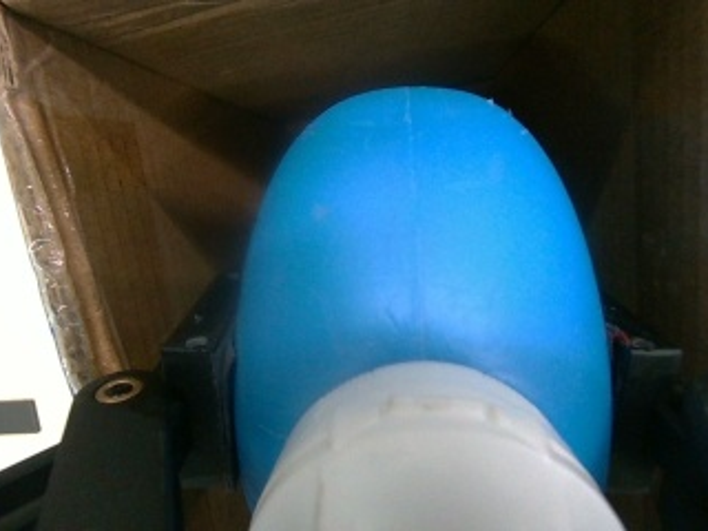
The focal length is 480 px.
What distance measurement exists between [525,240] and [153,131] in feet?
0.248

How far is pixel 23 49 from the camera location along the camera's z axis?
0.214 ft

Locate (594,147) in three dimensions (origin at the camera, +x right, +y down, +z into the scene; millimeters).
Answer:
(51, -25, 103)

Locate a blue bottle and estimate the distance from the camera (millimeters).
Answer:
(417,266), 66 millimeters

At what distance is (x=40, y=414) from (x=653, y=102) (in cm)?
33.7

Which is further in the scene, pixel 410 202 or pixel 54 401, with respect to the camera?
pixel 54 401

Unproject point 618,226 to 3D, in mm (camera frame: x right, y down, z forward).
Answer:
(53, -8, 96)

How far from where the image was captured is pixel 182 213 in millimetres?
107

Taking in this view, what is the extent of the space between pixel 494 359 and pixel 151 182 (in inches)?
2.86

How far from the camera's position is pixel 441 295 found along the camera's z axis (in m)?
0.065

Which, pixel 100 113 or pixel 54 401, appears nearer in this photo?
pixel 100 113

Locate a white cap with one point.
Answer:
[428,454]

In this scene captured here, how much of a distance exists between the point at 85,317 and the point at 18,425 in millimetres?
285

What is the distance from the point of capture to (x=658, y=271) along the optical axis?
78 mm

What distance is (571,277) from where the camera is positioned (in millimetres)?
70

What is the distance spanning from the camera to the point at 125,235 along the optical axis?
84 millimetres

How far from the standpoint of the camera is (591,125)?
0.102 meters

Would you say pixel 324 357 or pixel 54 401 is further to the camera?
pixel 54 401

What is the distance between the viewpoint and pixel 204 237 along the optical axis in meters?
0.112
